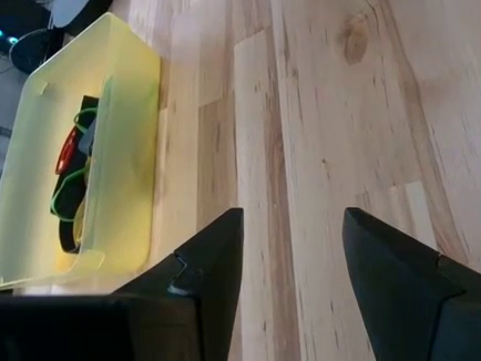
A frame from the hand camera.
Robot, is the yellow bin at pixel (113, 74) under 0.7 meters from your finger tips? Yep
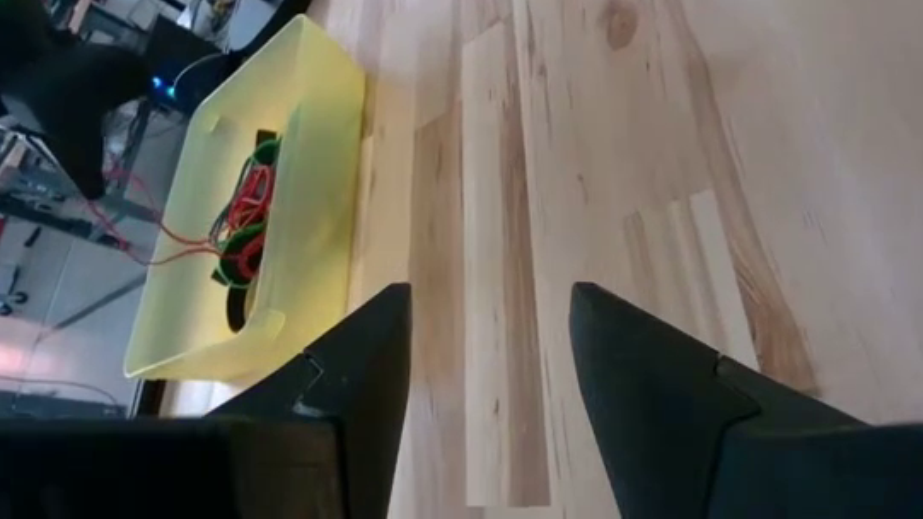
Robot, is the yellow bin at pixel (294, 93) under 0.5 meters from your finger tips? Yep
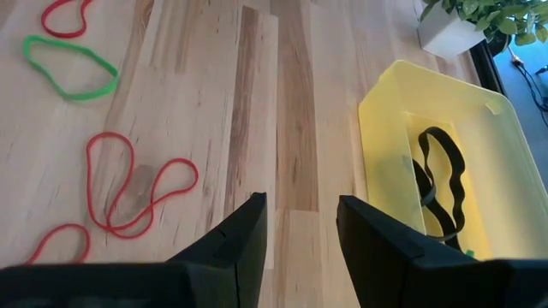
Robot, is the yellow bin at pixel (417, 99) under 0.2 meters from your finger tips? Nope
